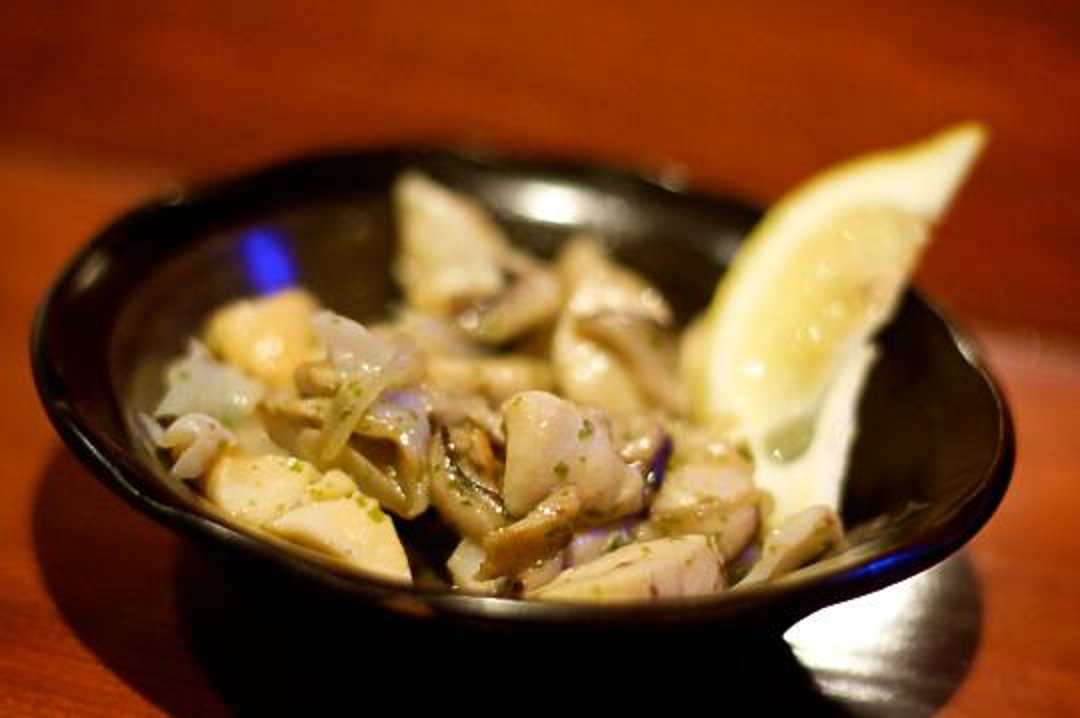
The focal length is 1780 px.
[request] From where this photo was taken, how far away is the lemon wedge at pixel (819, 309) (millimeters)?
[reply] 272 mm
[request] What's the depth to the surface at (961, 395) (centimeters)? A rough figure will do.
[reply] 25 cm
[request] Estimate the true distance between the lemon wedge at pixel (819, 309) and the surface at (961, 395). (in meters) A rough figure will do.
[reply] 0.03 m
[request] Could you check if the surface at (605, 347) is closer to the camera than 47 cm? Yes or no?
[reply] yes
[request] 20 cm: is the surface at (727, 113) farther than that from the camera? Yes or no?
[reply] yes
